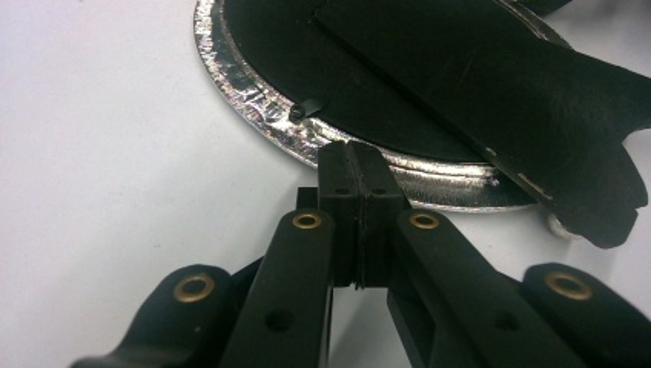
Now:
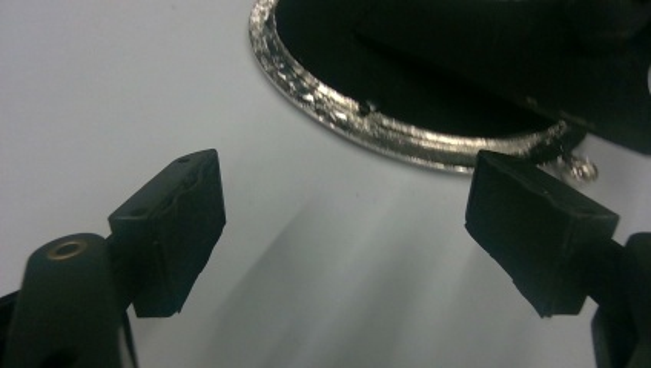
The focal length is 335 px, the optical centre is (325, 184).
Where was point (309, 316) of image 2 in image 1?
out of view
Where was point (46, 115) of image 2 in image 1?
out of view
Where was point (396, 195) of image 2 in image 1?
hidden
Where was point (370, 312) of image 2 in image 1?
out of view
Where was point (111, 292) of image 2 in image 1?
on the gripper
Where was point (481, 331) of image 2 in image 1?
out of view
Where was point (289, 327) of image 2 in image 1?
out of view
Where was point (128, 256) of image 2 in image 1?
on the gripper
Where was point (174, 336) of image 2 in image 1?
out of view
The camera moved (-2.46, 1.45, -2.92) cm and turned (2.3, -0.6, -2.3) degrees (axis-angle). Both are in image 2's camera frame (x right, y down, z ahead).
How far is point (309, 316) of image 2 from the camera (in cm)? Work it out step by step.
In image 1: out of view, so can't triangulate
Depth ≈ 11.2 cm
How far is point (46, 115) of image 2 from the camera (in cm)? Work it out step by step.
In image 1: out of view, so can't triangulate
Depth ≈ 15.2 cm
